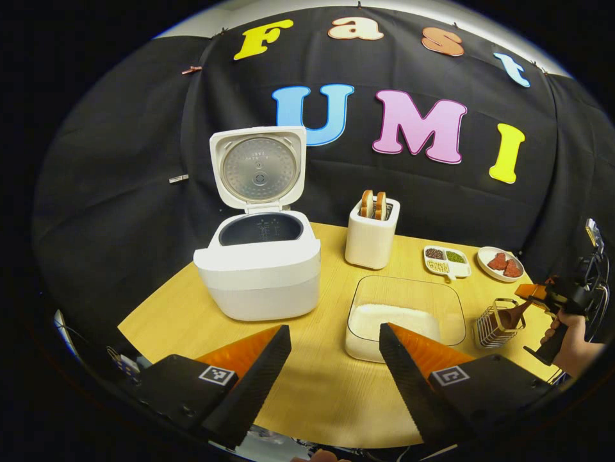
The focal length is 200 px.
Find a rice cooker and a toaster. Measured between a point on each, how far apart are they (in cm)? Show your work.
Rice cooker: at (257, 266), depth ≈ 28.9 cm
Toaster: at (371, 239), depth ≈ 51.6 cm
Offset across the image ≈ 21.3 cm
Depth offset = 51.6 - 28.9 = 22.7 cm
Straight-line distance = sqrt(offset across the image^2 + depth offset^2) = sqrt(21.3^2 + 22.7^2) = 31.1 cm
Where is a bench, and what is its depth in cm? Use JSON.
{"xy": [319, 378], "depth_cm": 27.5}
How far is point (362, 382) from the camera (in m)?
0.267
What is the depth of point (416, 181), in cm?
70.2
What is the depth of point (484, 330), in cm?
30.6
